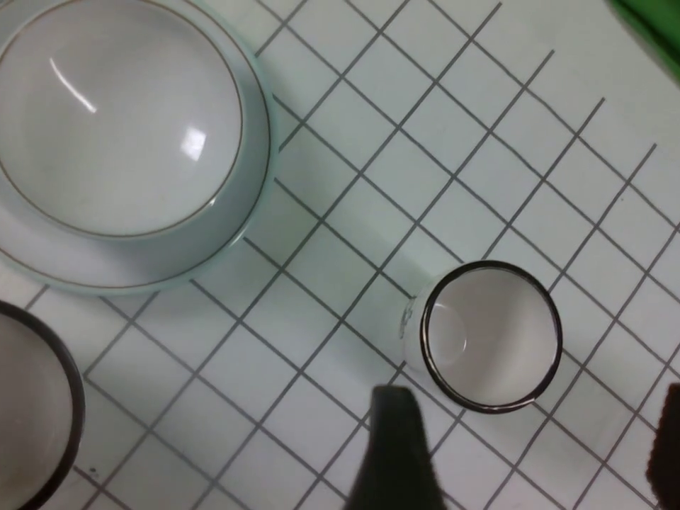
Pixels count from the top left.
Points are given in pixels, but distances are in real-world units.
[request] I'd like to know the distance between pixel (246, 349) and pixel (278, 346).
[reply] 1.9 centimeters.
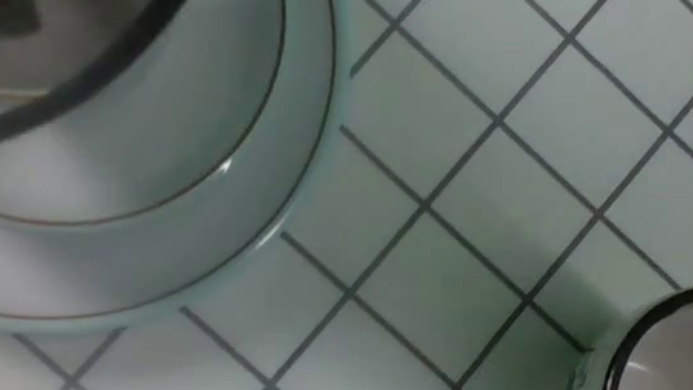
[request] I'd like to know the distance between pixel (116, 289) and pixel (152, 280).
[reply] 1.1 centimeters.
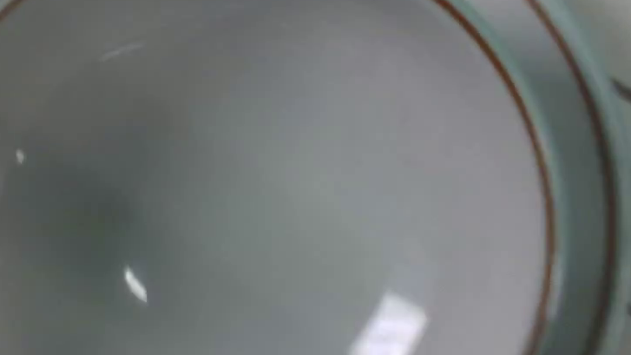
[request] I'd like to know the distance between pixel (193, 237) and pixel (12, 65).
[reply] 6.0 centimeters.
